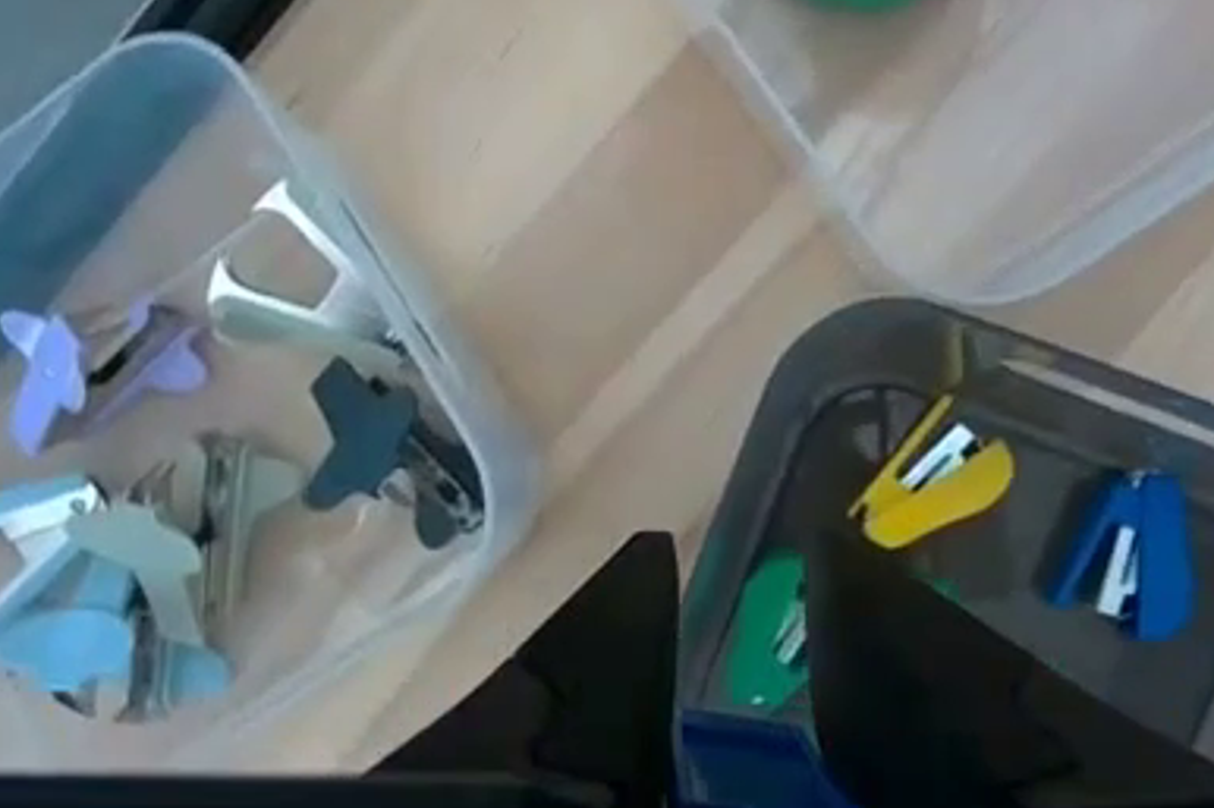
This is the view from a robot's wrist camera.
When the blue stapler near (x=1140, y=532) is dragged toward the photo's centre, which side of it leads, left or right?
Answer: Left.
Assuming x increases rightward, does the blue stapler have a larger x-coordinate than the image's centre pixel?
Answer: Yes.
